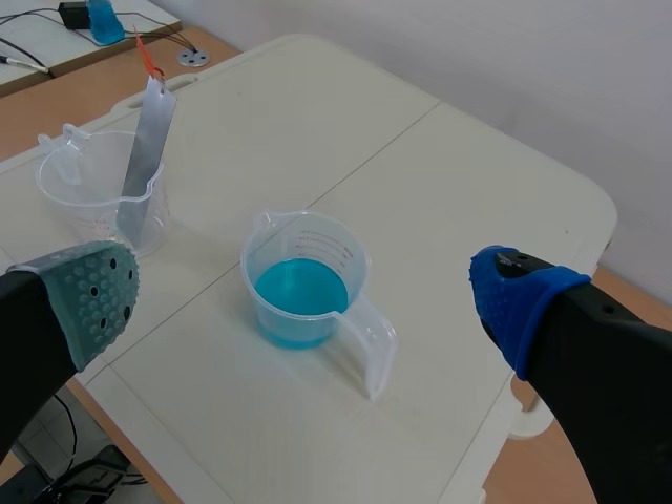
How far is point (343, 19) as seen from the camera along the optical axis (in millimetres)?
764

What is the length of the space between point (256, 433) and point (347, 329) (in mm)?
105

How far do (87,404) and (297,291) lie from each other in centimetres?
17.8

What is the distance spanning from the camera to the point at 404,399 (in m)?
0.325

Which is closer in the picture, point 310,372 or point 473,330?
point 310,372

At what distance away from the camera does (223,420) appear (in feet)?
0.987

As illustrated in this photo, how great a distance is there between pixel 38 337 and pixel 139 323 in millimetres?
281

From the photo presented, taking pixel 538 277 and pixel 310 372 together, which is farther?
pixel 310 372

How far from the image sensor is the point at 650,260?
67.1cm

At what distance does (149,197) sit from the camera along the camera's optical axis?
0.312m

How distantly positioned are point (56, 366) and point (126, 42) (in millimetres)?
1090

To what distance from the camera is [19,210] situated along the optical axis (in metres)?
0.388

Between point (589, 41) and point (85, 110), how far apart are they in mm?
878

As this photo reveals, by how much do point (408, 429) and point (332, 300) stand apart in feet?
0.386

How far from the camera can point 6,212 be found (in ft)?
1.266

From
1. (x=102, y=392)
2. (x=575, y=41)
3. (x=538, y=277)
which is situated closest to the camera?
(x=538, y=277)

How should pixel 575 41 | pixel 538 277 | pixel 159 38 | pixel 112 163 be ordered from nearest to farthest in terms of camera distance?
pixel 538 277 → pixel 112 163 → pixel 575 41 → pixel 159 38

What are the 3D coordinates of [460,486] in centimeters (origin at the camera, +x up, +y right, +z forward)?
(-17.0, 8.4, 29.1)

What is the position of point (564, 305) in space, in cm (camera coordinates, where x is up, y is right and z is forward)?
(-1.1, 4.4, 8.2)

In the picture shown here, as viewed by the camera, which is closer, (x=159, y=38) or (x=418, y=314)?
(x=418, y=314)

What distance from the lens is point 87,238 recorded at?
34.9cm

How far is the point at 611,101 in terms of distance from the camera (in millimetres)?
574

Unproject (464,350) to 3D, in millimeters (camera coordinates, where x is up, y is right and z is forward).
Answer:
(-87, 106, 356)
